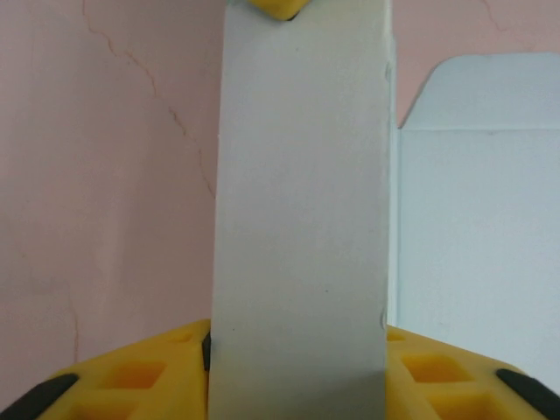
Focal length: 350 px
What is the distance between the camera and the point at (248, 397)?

7 cm.

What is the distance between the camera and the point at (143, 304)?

18 cm.

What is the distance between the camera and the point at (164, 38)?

19 cm.

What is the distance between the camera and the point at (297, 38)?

7 cm.

